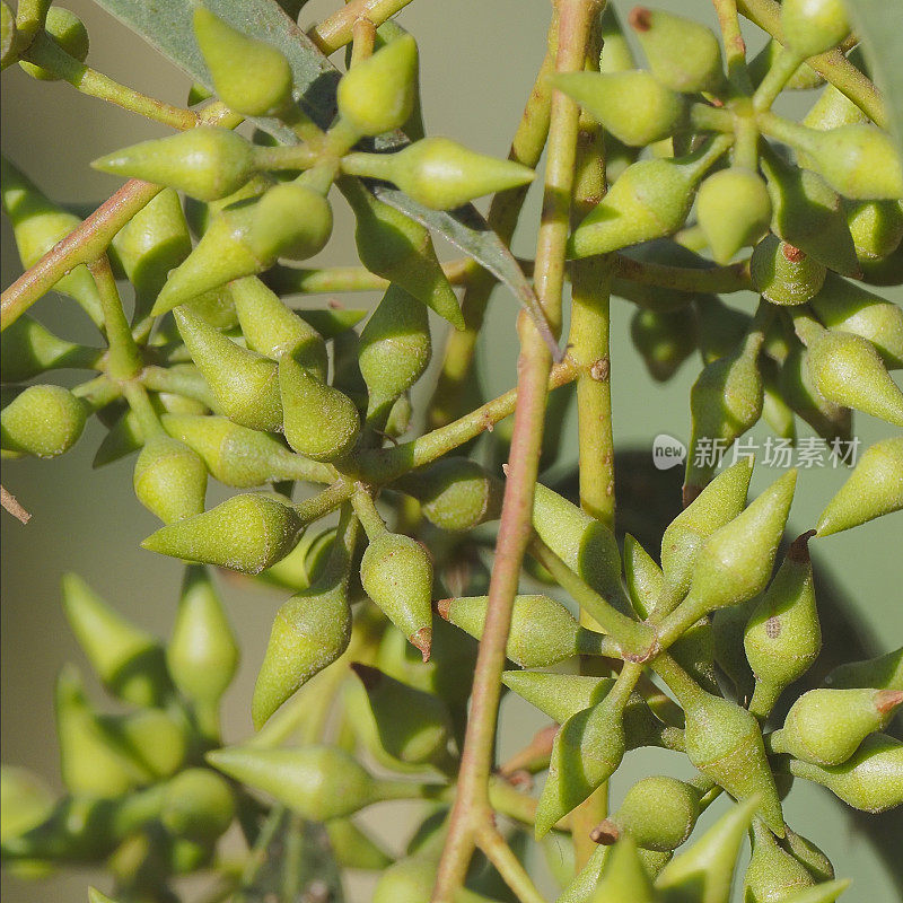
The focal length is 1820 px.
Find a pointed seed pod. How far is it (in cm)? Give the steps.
Position in the image: (310, 778)
Edge pixels: (207, 757), (414, 798)
Size in pixels = √((414 - 207)² + (798 - 757)²) = 211 px
Physical size ≈ 1.6 cm
Depth = focal length × physical size / size in pixels = 1820 × 1.6 / 211 = 13.8 cm
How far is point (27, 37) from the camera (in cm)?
12.8
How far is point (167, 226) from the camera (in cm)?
14.4
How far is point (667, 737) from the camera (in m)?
0.126
